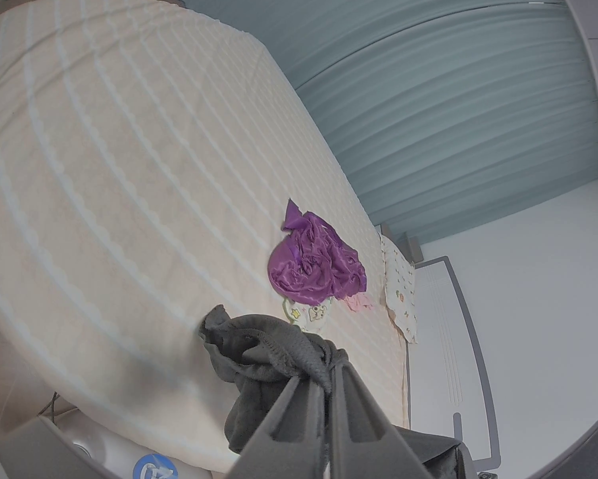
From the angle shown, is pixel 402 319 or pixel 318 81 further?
pixel 318 81

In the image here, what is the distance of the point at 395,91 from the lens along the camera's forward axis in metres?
1.18

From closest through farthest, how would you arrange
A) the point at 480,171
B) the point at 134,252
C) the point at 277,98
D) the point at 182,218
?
the point at 134,252
the point at 182,218
the point at 277,98
the point at 480,171

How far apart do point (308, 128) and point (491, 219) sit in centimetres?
174.5

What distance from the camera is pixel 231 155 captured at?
474 millimetres

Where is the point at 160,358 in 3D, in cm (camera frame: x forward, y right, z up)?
(21.8, -18.4, -14.9)

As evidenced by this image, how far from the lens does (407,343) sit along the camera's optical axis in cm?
108.2

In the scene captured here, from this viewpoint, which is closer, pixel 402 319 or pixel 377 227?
pixel 402 319

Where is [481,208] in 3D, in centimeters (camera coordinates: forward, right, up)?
(140.5, 159.6, 30.7)

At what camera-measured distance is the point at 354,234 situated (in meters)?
1.01

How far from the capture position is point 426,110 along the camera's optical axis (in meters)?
1.17

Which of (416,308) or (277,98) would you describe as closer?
(277,98)

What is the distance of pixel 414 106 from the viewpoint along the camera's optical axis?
1.19 metres

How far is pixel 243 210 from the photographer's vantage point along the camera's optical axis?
0.45m

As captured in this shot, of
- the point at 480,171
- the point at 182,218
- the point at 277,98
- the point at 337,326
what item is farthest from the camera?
the point at 480,171

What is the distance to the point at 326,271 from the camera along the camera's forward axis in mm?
477

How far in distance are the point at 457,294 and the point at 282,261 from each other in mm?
1323

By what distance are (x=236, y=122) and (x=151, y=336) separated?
545mm

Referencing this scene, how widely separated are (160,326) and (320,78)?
5.508 ft

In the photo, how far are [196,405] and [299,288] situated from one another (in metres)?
0.28

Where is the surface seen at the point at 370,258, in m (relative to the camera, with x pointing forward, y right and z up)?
(1.089, 0.390, -0.102)

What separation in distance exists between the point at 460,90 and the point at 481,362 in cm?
175.2

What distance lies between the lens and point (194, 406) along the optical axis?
218mm
